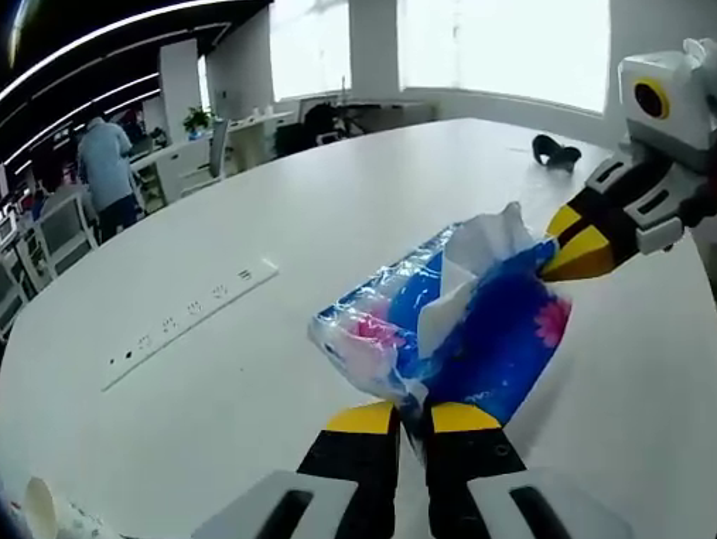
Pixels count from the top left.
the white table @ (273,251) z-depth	43.3 cm
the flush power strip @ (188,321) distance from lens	32.3 cm
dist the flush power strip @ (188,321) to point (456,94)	239.5 cm
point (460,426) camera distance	8.2 cm
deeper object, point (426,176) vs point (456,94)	Point (456,94)
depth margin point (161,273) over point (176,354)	14.4 cm
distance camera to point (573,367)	21.0 cm
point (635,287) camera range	27.1 cm
